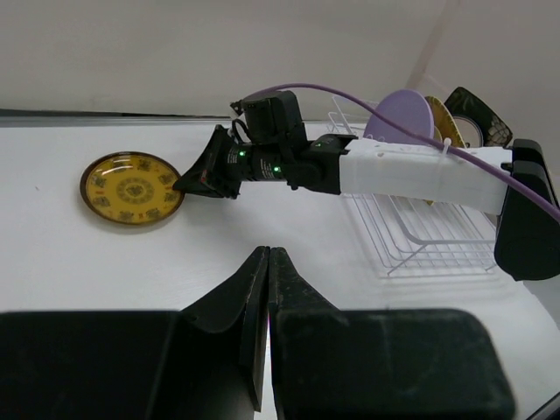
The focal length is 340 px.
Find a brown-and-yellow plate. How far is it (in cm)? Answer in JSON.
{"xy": [125, 185], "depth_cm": 53.1}
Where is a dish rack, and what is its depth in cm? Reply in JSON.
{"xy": [436, 251], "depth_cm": 65.4}
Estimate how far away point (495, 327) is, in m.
0.57
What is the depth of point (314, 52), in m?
0.76
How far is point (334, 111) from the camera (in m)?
0.92
